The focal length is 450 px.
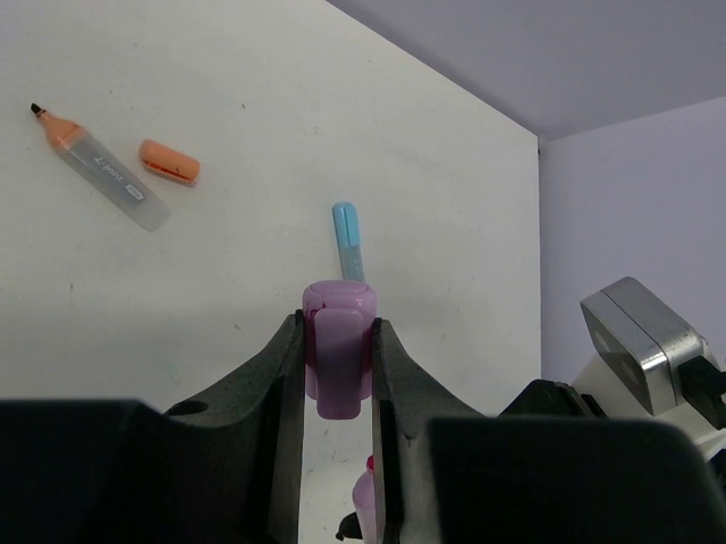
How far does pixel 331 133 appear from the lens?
0.463 m

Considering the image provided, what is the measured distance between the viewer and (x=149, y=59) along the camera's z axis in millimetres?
335

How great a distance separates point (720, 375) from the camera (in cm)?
14.9

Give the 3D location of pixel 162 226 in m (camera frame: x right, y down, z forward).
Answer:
(-0.152, -0.037, 0.339)

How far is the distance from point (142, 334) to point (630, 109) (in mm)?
790

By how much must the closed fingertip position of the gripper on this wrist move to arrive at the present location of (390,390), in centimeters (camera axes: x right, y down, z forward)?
(1.2, 0.5, -6.3)

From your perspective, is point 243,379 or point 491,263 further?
point 491,263

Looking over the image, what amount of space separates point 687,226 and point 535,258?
0.233 meters

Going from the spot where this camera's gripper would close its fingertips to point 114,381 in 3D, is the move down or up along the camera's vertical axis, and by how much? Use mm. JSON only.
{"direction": "down", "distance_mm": 58}

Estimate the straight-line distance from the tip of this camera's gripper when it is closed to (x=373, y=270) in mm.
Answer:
352

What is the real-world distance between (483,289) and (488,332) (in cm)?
6.6

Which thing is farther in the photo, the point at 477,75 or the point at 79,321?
the point at 477,75

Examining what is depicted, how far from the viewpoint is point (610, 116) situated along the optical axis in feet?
2.469

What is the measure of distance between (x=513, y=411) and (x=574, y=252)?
0.702 m

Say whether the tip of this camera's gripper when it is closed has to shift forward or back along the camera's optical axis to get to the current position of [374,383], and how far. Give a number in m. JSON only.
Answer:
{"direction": "back", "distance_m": 0.059}

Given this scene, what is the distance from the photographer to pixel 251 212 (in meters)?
0.394

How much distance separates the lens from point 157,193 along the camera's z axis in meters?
0.336

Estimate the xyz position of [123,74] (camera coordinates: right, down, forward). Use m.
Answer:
(-0.175, -0.147, 0.322)

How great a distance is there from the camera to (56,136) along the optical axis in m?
0.283

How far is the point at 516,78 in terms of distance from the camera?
0.634 m

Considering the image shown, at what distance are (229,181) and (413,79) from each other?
306 mm

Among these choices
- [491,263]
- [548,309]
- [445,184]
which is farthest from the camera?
[548,309]

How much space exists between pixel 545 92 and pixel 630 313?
61.2 centimetres

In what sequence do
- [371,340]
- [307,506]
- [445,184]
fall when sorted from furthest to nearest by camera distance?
1. [445,184]
2. [371,340]
3. [307,506]

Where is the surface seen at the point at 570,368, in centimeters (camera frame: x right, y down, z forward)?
(38.5, 17.4, 81.4)

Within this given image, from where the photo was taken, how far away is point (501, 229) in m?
0.708

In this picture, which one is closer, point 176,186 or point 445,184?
point 176,186
